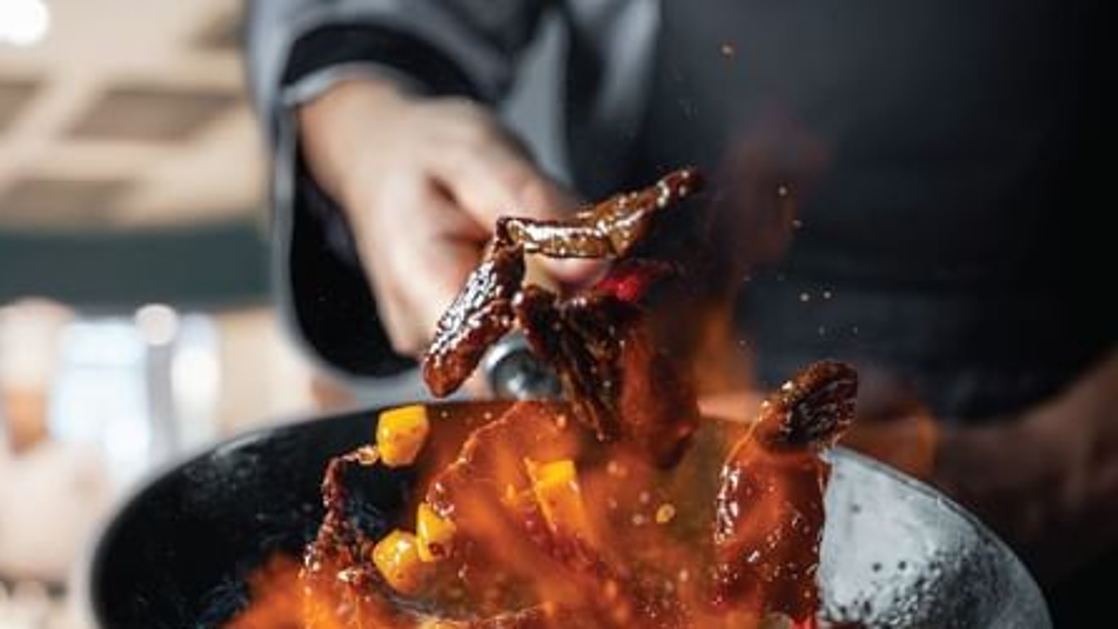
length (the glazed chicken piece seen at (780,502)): 4in
